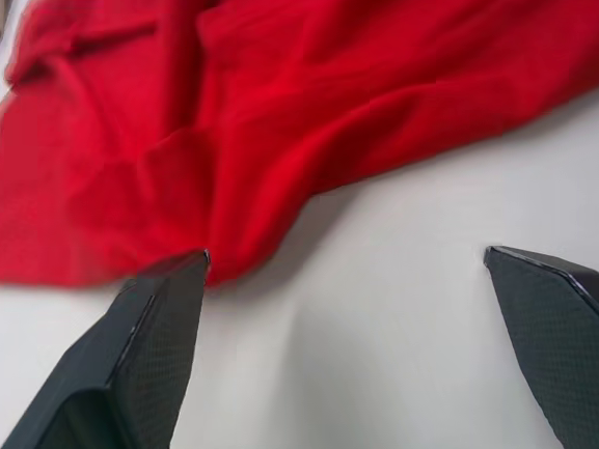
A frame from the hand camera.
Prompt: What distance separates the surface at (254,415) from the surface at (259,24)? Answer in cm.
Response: 13.7 centimeters

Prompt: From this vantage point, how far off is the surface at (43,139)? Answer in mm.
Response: 226 millimeters

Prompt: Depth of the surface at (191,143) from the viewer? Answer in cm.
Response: 14.5 centimeters

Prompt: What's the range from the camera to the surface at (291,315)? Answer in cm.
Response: 12.7 centimeters

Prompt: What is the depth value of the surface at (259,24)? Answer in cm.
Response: 15.5 centimeters

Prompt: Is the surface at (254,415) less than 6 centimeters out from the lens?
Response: no

